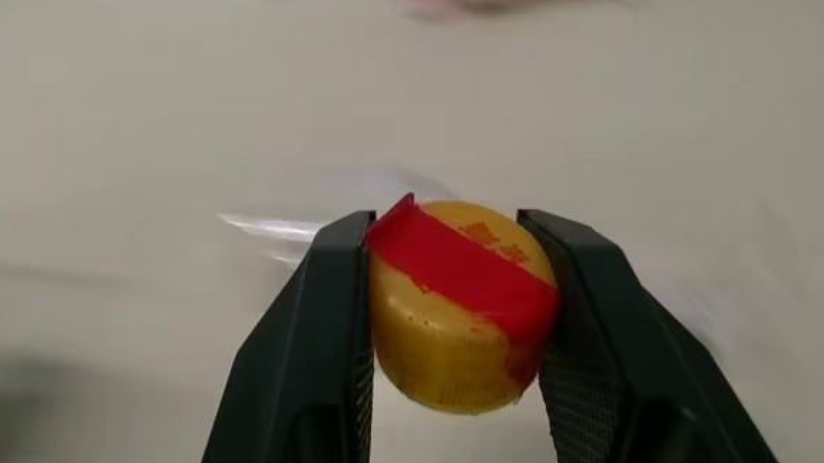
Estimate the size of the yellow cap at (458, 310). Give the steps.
Physical size ≈ 3.0 cm
Edges: (447, 411), (470, 203)
Size in the image = √((470 − 447)² + (411 − 203)²) = 209 px
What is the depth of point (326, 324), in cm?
6.4
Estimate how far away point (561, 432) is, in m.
0.08
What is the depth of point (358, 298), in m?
0.07
